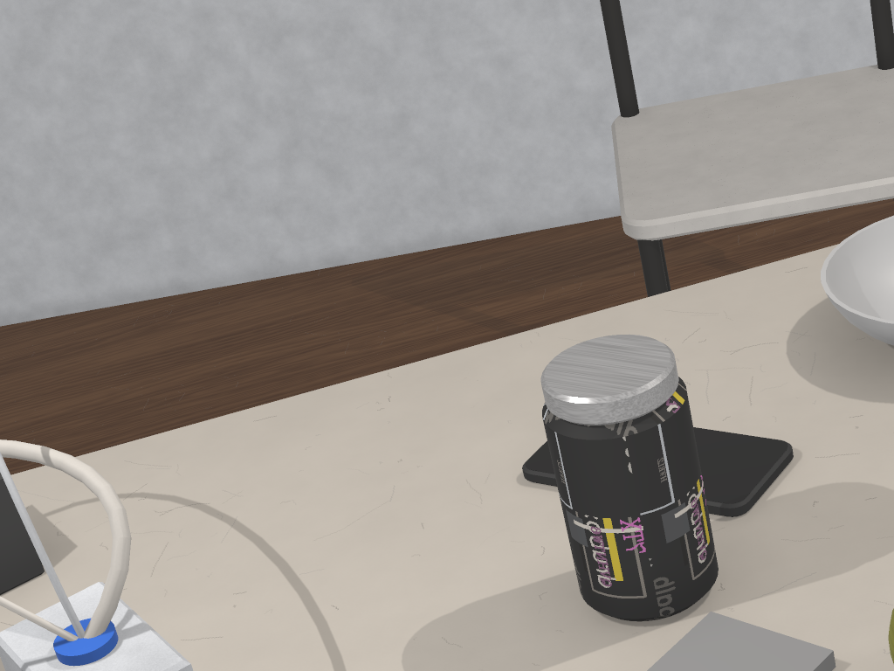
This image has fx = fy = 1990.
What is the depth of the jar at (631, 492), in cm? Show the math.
Physical size ≈ 14.0 cm
Opposite edges: (601, 337), (657, 618)
Apparent size = sqrt((657 - 601)^2 + (618 - 337)^2) = 287 px
Depth = focal length * physical size / apparent size = 1990 * 14.0 / 287 = 97.1 cm
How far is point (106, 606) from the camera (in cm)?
81.3
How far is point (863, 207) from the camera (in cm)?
357.5
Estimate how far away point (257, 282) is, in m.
3.845
